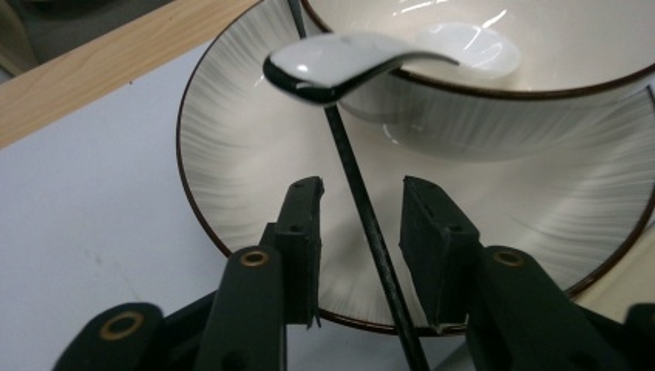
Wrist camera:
1. Distance from camera to the white spoon at (348, 62): does it exceed 10 centimetres?
[a] No [b] Yes
a
2. From where this photo was taken, how far away is the saucer at (232, 178)?
[a] 28.3 centimetres [b] 13.8 centimetres
b
3. What is the distance between the camera and the point at (119, 215)?
[a] 15.3 centimetres [b] 22.7 centimetres
a
4. Tell me if the point at (167, 16) is beyond 50 centimetres from the camera.
[a] No [b] Yes
a
5. Work out how far the point at (437, 90) is from the saucer at (232, 178).
[a] 4.4 centimetres [b] 9.1 centimetres
b
6. Under 50 centimetres from the camera, the point at (50, 39)?
[a] Yes [b] No
b
